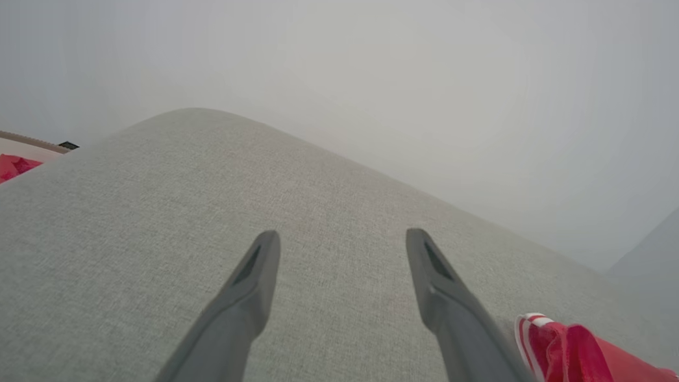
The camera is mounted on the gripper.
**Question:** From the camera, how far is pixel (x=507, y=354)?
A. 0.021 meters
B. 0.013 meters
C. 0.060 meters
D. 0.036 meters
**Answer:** C

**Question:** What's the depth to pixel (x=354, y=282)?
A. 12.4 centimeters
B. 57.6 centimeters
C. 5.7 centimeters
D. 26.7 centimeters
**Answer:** D

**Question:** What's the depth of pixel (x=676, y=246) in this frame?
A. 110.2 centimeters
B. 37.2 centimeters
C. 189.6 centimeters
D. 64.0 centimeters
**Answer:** D

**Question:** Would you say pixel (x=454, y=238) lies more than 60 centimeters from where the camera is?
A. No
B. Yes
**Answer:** A

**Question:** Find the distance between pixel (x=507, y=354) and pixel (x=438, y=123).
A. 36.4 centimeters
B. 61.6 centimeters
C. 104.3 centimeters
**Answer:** B

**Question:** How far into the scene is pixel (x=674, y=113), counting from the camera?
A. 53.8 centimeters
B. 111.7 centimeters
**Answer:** A

